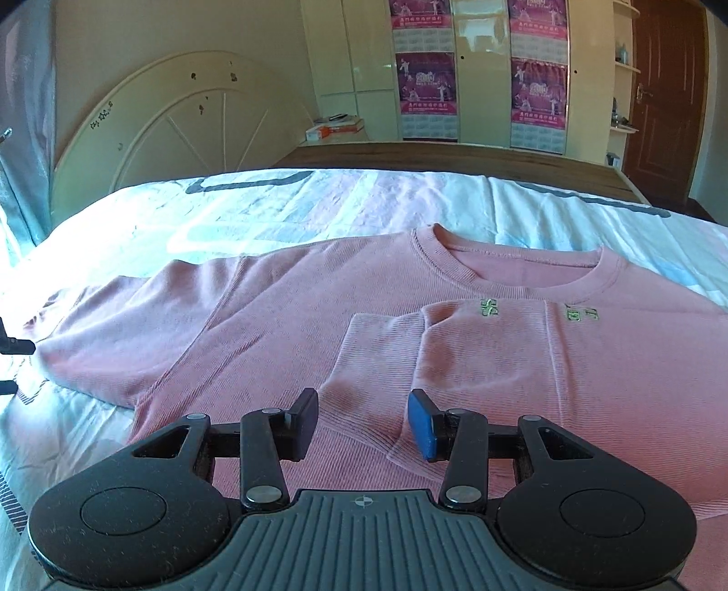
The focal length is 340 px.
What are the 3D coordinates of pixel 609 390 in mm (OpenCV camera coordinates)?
(156, 49, 172)

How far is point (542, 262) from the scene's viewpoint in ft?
0.88

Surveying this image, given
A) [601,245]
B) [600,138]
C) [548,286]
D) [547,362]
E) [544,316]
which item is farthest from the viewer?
[600,138]

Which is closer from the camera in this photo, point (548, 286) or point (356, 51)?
point (548, 286)

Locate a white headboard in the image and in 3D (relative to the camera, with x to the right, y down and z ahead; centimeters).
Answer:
(181,132), at (-72.1, -71.7, 106.0)

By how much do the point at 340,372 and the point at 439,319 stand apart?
78 mm

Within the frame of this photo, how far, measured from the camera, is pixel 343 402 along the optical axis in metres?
0.20

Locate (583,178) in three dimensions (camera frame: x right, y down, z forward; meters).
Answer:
(1.040, -0.642, 1.276)

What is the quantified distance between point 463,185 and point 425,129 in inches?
79.21

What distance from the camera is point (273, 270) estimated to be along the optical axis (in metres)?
0.30

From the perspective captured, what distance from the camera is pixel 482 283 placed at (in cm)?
26.1

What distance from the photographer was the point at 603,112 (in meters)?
1.55

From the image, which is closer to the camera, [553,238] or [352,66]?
[553,238]

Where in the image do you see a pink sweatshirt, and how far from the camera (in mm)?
[282, 313], 264 mm

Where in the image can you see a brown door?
[659,100]

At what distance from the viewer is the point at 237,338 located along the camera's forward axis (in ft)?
0.81

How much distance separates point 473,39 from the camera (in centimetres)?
152.6

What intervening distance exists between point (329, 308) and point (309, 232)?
128mm

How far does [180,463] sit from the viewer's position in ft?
0.20

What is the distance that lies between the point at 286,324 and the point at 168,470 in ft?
0.65
